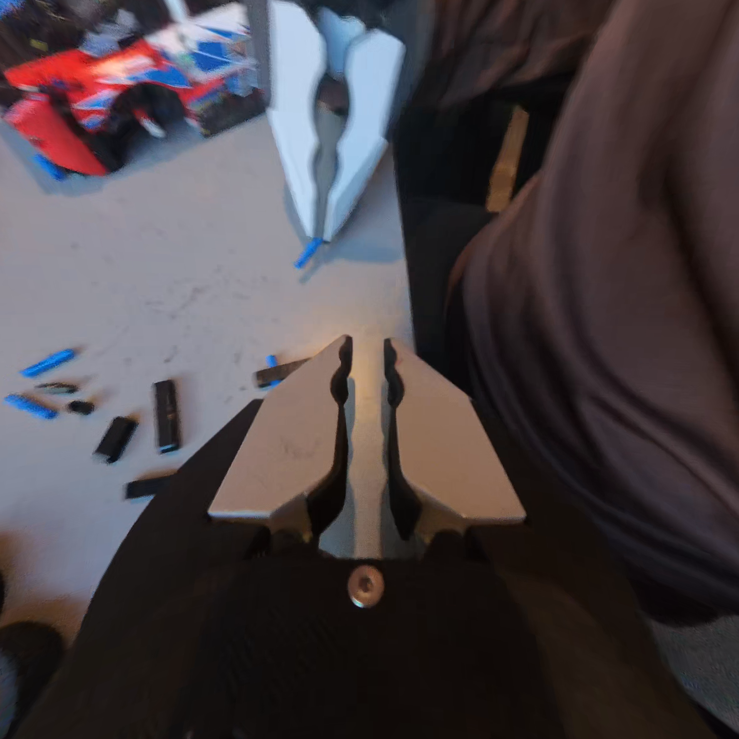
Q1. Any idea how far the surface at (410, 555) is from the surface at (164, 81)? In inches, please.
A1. 12.6 in

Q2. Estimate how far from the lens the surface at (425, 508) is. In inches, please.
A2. It's 2.7 in away.

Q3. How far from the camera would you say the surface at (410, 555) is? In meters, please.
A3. Its depth is about 0.155 m.

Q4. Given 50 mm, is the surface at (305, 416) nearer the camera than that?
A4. no

